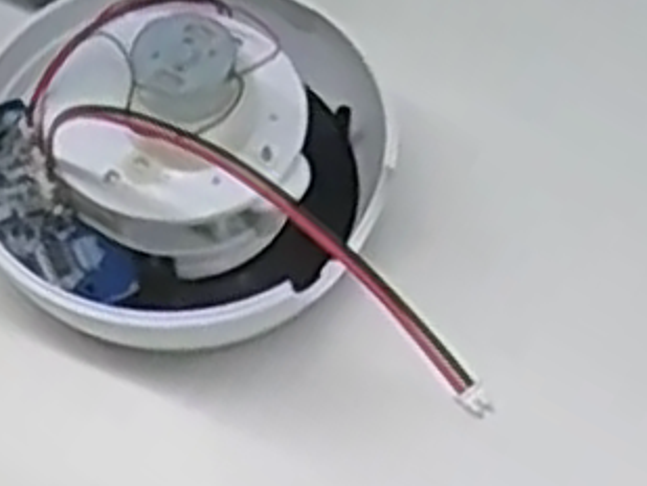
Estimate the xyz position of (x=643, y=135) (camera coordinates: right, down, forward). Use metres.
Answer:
(0.101, -0.034, 0.418)

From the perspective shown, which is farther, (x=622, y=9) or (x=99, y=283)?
(x=622, y=9)

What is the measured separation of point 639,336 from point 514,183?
62 millimetres

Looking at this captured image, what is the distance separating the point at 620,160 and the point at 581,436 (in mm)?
88

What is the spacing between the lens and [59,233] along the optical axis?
0.33 m

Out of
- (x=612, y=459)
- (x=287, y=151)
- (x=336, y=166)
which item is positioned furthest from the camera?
(x=612, y=459)

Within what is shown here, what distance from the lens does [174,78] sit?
0.30m

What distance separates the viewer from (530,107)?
41.8 cm

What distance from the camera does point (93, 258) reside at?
1.059 ft

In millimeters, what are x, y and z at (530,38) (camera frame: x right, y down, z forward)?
(65, -64, 417)

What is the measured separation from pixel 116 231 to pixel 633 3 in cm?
18.8

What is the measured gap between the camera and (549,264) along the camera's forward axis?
1.370ft

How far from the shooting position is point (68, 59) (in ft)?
1.06

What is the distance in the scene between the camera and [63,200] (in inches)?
12.92

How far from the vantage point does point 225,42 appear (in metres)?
0.30

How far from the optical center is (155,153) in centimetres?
31.4

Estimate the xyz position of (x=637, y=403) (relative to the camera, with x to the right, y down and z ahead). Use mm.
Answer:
(97, 50, 408)

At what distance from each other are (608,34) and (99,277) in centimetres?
18.9

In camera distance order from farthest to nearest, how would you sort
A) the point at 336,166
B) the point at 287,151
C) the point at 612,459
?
the point at 612,459
the point at 336,166
the point at 287,151

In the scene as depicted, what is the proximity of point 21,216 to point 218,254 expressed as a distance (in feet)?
0.16

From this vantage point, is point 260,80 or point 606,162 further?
point 606,162

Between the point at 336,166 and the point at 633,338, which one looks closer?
the point at 336,166
